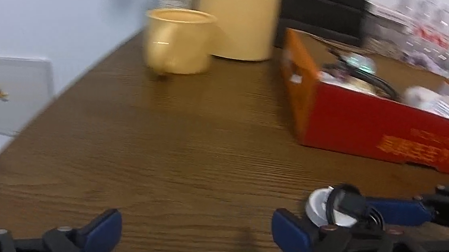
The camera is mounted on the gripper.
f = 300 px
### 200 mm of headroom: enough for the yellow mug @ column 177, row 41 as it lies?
Yes

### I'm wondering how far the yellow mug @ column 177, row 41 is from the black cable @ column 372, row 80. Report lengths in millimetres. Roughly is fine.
257 mm

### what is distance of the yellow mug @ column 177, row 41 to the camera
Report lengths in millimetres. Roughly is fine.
383 mm

